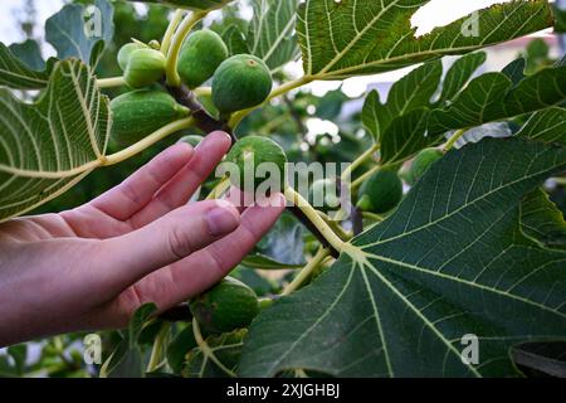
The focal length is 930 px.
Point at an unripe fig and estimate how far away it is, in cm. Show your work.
Location: (142, 115)
Opposite edges: (112, 125), (177, 103)
Span in the image = √((177 − 112)² + (125 − 103)²) = 69 px
Actual span ≈ 4.2 cm
Distance from the camera = focal length × actual span ÷ span in the image = 930 × 4.2 ÷ 69 = 56.6 cm
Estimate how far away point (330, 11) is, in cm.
54.7
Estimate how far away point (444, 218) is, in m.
0.531
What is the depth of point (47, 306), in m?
0.518
